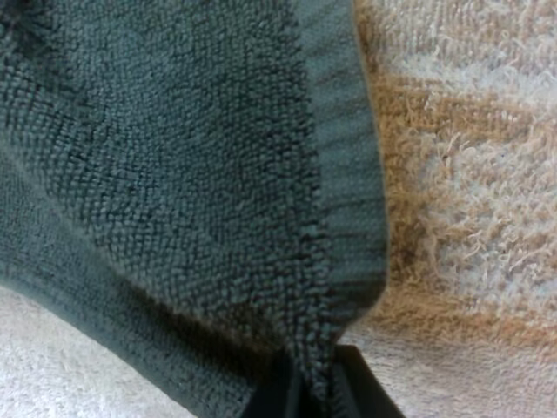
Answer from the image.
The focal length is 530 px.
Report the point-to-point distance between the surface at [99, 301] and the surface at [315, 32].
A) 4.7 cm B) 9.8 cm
B

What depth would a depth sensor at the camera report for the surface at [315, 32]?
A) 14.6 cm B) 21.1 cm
A

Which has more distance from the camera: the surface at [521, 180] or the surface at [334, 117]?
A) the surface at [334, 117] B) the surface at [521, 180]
B

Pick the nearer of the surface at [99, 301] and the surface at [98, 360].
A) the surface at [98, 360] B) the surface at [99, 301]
B

